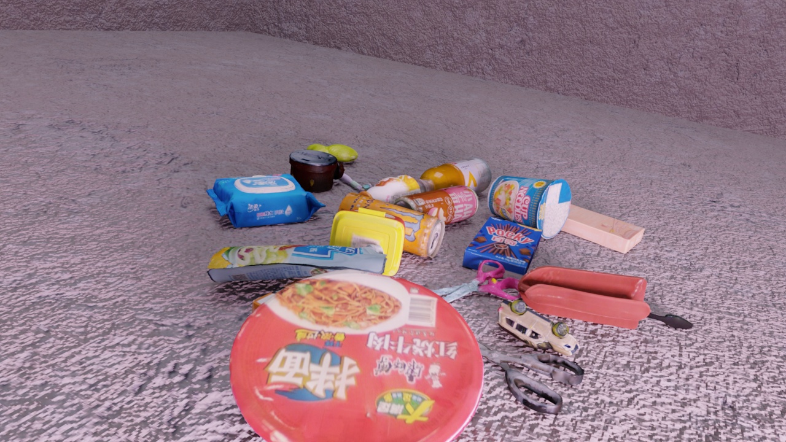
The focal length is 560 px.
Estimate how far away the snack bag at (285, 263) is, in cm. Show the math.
Endpoints: (208, 265), (385, 256)
True size ≈ 20.0 cm
Size in the image = sqrt((385 - 208)^2 + (265 - 256)^2) = 177 px
Depth = focal length * true size / size in the image = 560 * 20.0 / 177 = 63.3 cm
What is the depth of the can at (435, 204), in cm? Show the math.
Endpoints: (396, 204), (471, 189)
True size ≈ 12.1 cm
Size in the image = sqrt((471 - 396)^2 + (204 - 189)^2) = 76 px
Depth = focal length * true size / size in the image = 560 * 12.1 / 76 = 89.2 cm
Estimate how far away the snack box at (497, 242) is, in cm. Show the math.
Endpoints: (471, 241), (532, 259)
True size ≈ 9.2 cm
Size in the image = sqrt((532 - 471)^2 + (259 - 241)^2) = 64 px
Depth = focal length * true size / size in the image = 560 * 9.2 / 64 = 80.5 cm
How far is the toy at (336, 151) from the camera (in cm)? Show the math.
Endpoints: (312, 144), (355, 160)
True size ≈ 9.3 cm
Size in the image = sqrt((355 - 312)^2 + (160 - 144)^2) = 46 px
Depth = focal length * true size / size in the image = 560 * 9.3 / 46 = 113.2 cm
